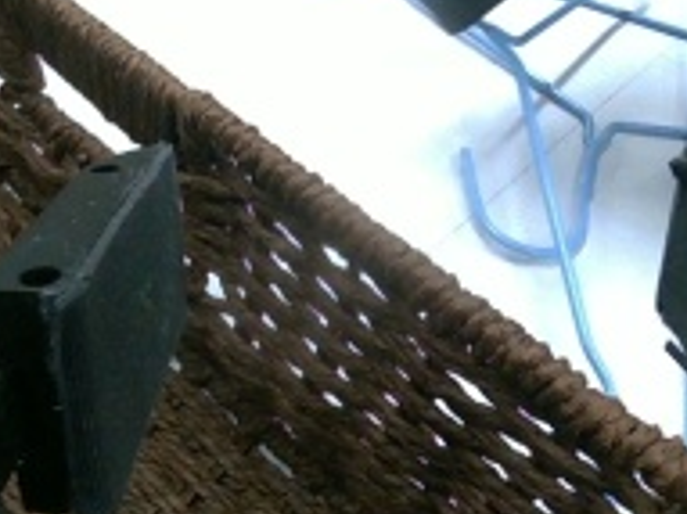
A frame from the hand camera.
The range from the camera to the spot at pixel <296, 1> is 408 millimeters.
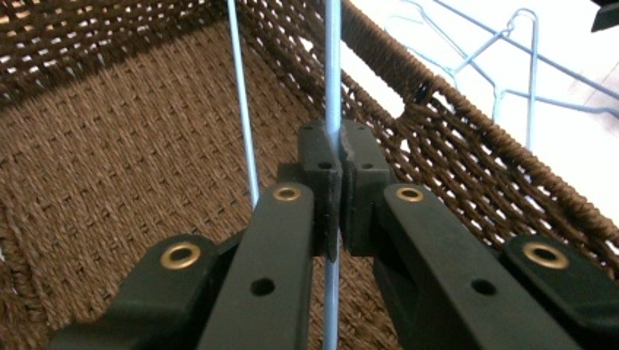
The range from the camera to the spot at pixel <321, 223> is 91 millimeters.
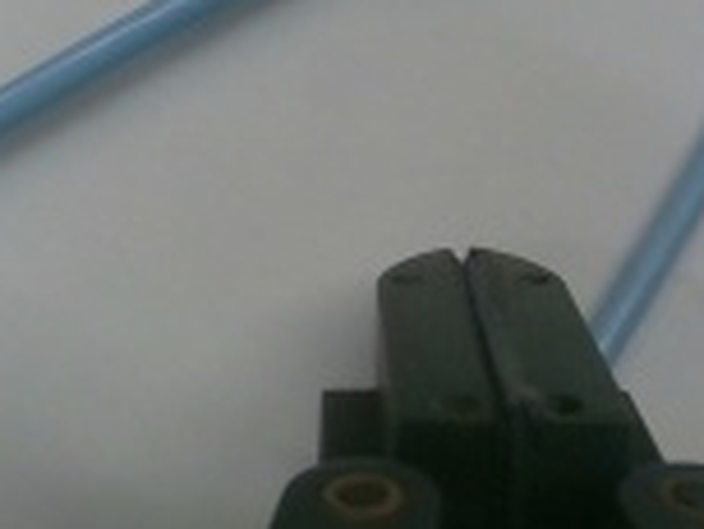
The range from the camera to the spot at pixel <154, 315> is 113 millimeters.
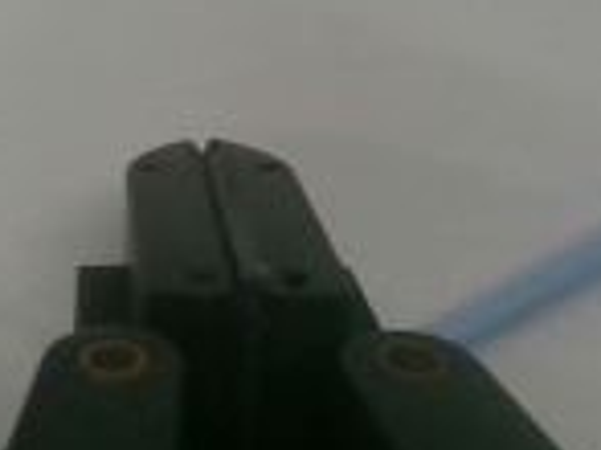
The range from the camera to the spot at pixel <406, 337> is 82 millimeters.
